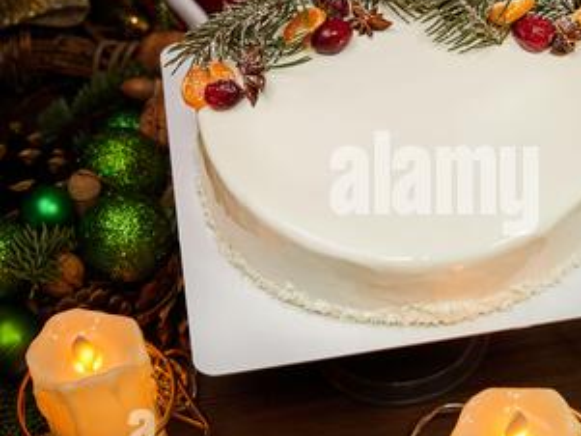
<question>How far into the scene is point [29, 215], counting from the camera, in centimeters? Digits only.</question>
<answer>109.9</answer>
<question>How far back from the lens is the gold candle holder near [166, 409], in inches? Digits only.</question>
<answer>39.7</answer>
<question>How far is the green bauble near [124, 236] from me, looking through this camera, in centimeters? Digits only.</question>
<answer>107.2</answer>
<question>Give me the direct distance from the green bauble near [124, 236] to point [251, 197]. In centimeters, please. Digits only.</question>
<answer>13.6</answer>
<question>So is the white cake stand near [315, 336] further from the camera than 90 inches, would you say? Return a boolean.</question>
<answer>False</answer>
